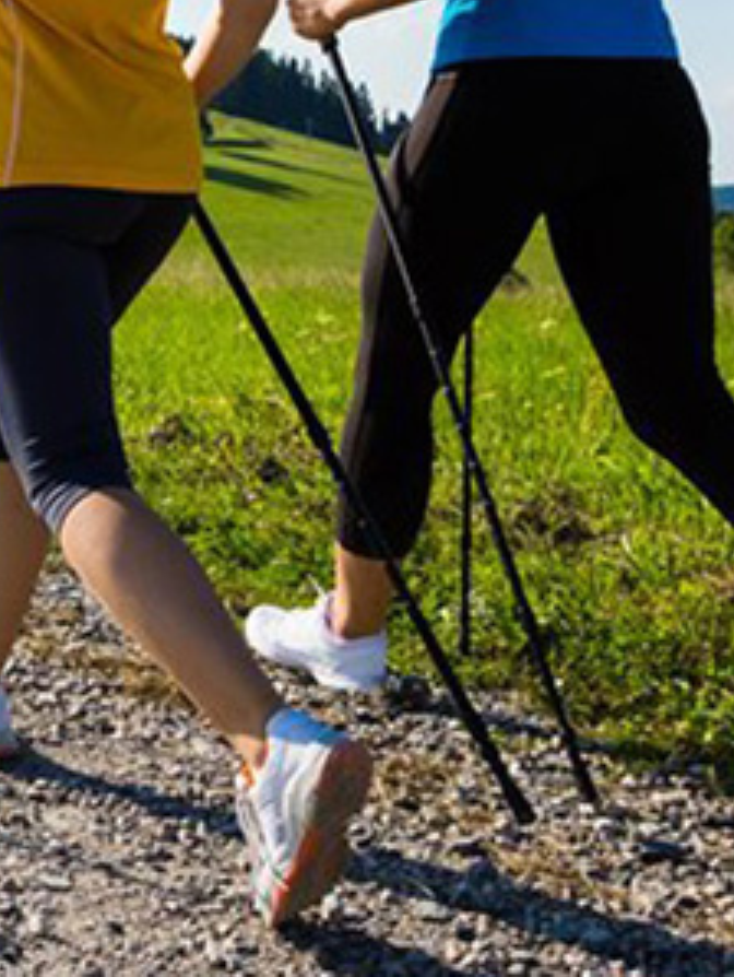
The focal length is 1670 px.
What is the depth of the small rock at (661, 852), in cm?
384.8
